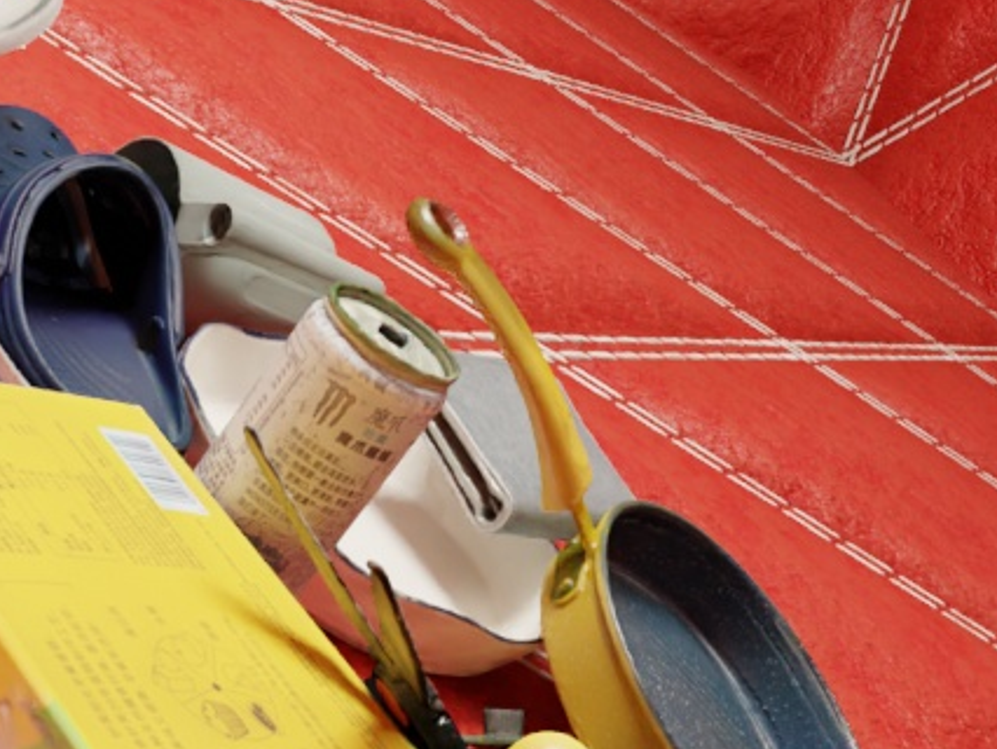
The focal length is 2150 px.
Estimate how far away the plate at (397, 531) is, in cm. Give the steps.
Endpoints: (189, 341), (527, 658)
Real span ≈ 20.3 cm
Span in the image = √((527 − 189)² + (658 − 341)²) = 463 px
Distance = focal length × real span ÷ span in the image = 2150 × 20.3 ÷ 463 = 94.3 cm
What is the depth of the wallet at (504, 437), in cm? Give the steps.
Endpoints: (459, 371), (571, 534)
Real span ≈ 9.1 cm
Span in the image = √((571 − 459)² + (534 − 371)²) = 198 px
Distance = focal length × real span ÷ span in the image = 2150 × 9.1 ÷ 198 = 98.8 cm
